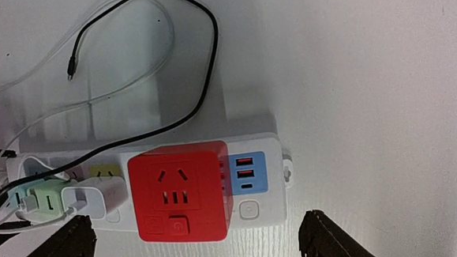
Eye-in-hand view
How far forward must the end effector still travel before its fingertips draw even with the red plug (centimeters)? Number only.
5.7
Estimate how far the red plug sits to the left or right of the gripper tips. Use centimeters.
left 0.9
